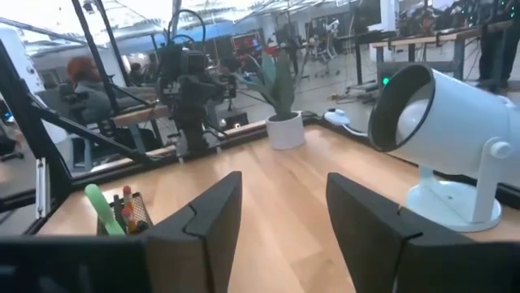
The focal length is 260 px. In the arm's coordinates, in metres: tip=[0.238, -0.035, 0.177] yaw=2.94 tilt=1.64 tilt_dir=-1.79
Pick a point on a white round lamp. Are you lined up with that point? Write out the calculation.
White round lamp: at (443, 124)
Spot straight below the gripper: below the picture
Gap right in the picture ≈ 0.167 m
Gap up in the picture ≈ 0.155 m
Picture right, in the arm's axes = (cos(yaw), sin(yaw)) = (cos(2.94), sin(2.94)) = (-0.980, 0.200)
Picture up, in the arm's axes = (-sin(yaw), cos(yaw)) = (-0.200, -0.980)
Move = gap right × picture right + gap up × picture up = 0.167 × (-0.980, 0.200) + 0.155 × (-0.200, -0.980) = (-0.195, -0.118) m
Target = tip + move = (0.238, -0.035) + (-0.195, -0.118) = (0.043, -0.153) m
Distance to move = √((-0.195)² + (-0.118)²) = 0.228 m
Lined up (within 0.02 m)? 0.228 ≥ 0.02, so no
